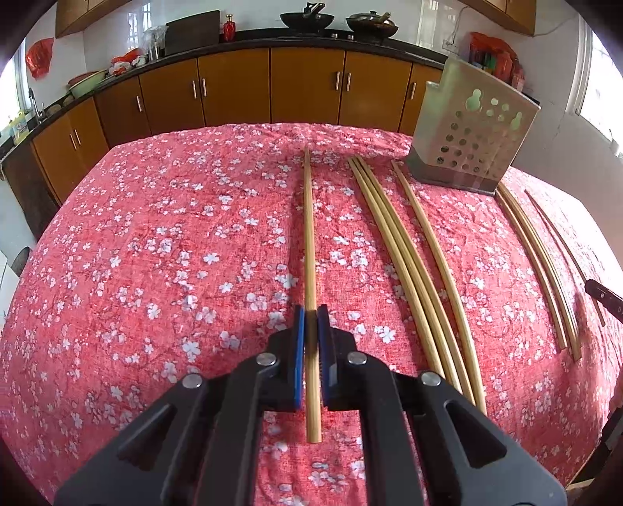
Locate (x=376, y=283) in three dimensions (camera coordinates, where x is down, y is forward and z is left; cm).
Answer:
(2.0, 15.6, -4.4)

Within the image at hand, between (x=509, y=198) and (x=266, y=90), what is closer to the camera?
(x=509, y=198)

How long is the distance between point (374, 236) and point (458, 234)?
8.8 centimetres

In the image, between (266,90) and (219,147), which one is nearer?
(219,147)

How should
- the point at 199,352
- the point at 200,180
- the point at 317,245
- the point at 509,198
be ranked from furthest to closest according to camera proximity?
1. the point at 509,198
2. the point at 200,180
3. the point at 317,245
4. the point at 199,352

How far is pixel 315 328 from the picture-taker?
0.121m

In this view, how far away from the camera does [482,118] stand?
0.549 ft

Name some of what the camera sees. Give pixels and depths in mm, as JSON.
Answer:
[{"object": "close group", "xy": [401, 253], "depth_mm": 168}, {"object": "perforated metal utensil holder", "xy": [472, 129], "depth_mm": 180}, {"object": "bamboo chopstick", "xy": [309, 233], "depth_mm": 173}]

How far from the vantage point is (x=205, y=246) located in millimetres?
166

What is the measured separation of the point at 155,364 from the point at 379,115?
58.82 inches

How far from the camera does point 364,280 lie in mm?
158

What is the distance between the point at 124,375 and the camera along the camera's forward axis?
0.329ft

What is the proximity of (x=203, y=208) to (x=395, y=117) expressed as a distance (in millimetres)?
1422

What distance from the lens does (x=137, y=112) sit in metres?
0.973

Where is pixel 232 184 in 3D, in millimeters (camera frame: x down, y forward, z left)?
(-67, 216, 76)

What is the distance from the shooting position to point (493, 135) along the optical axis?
18.0cm

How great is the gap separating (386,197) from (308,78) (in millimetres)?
1195

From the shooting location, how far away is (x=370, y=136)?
0.304 metres
